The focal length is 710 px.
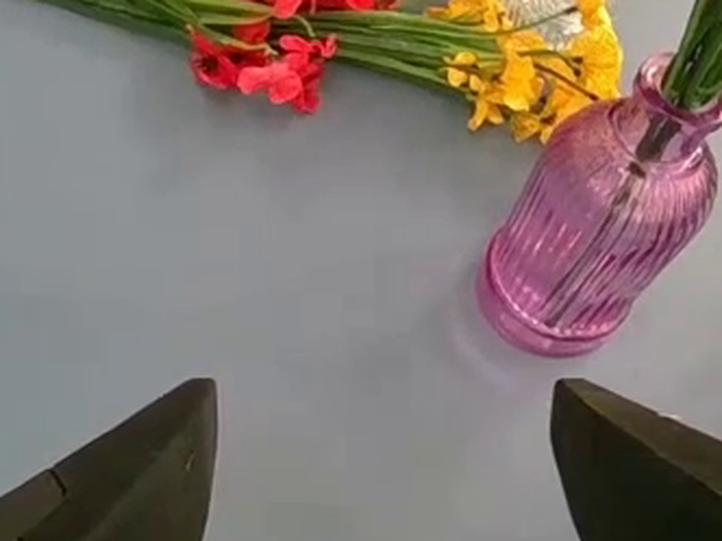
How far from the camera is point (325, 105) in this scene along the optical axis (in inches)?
14.29

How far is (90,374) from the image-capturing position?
0.905 feet

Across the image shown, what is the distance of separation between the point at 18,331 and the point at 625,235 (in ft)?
0.77

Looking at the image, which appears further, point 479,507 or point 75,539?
point 479,507

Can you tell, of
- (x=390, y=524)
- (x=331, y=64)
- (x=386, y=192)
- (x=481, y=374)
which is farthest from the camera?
(x=331, y=64)

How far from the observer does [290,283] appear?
0.31 meters

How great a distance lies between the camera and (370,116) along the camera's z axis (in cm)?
36.2

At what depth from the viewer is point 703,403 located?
0.30m

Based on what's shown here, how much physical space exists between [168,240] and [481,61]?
17.0cm

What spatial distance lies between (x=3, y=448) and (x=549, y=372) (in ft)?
0.72

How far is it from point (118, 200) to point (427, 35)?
17.1cm

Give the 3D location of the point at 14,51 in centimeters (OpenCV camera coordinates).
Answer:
(-18.0, -11.4, 36.3)

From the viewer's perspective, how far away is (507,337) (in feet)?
0.99

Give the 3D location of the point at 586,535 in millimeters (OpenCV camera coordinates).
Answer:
(31, 36, 96)

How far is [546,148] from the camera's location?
9.85 inches

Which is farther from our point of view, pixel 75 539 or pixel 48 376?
pixel 48 376

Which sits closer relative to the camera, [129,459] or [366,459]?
[129,459]

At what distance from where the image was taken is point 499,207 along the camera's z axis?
340 millimetres

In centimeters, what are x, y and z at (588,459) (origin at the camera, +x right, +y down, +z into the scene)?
(3.0, 2.5, 9.5)

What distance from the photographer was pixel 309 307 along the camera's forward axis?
302 mm

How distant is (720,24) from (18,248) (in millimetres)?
275

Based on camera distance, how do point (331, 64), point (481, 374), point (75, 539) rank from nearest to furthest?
point (75, 539) < point (481, 374) < point (331, 64)

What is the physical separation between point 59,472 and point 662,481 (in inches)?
2.56
